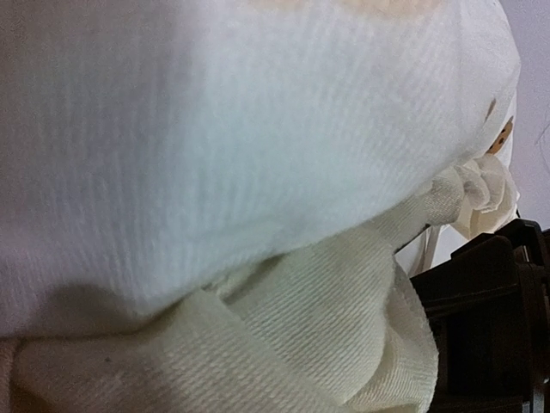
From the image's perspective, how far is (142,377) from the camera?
40mm

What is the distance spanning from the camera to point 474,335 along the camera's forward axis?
77 millimetres

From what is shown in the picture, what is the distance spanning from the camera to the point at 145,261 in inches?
1.62

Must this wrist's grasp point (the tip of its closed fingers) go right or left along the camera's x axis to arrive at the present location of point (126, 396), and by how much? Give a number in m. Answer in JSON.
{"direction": "left", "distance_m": 0.023}

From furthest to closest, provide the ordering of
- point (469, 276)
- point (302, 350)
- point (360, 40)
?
point (469, 276) → point (302, 350) → point (360, 40)

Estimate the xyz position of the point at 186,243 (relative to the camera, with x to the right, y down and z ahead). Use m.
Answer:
(-0.012, 0.006, 0.043)

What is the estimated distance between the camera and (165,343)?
0.143 ft

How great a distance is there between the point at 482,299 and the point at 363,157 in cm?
8.0

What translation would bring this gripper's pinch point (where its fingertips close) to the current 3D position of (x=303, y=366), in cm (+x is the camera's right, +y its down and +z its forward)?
(0.7, -2.2, -4.4)

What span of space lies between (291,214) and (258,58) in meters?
0.026

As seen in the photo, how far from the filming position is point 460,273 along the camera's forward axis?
89 mm

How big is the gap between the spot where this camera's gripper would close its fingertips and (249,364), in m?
0.055

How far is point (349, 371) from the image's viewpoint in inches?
2.02

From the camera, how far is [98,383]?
0.038 metres

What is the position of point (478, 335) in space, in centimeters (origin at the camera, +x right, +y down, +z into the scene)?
(7.4, 4.7, 7.6)

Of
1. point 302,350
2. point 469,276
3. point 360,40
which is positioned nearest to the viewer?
point 360,40

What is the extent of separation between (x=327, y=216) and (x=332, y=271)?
0.016 metres

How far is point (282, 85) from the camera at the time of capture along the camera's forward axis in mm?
33

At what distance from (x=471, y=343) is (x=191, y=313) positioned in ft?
0.312

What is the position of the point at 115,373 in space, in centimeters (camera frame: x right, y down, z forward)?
(-2.6, 2.9, 4.0)

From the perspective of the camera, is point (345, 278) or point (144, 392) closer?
point (144, 392)

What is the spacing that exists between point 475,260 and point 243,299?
87 millimetres

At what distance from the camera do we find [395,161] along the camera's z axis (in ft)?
0.158

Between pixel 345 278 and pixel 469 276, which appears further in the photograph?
pixel 469 276

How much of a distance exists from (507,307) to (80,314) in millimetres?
119

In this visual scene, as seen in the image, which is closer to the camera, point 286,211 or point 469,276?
point 286,211
